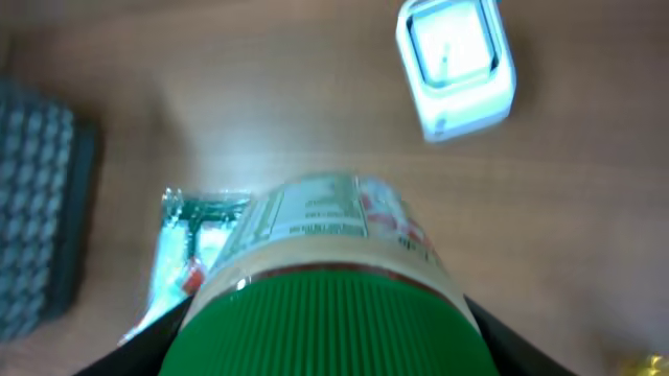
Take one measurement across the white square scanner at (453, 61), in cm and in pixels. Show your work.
Actual size: about 9.3 cm
Edge pixels: (407, 75), (507, 46)
Apparent size = sqrt((507 - 407)^2 + (75 - 46)^2) = 104 px
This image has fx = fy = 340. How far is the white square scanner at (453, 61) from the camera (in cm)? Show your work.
Distance = focal length * actual size / apparent size = 340 * 9.3 / 104 = 30.4 cm
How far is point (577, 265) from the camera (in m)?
0.322
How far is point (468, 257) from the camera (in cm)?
35.3
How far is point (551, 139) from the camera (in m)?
0.348
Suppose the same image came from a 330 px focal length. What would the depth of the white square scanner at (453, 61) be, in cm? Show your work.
Distance = focal length * actual size / apparent size = 330 * 9.3 / 104 = 29.5 cm
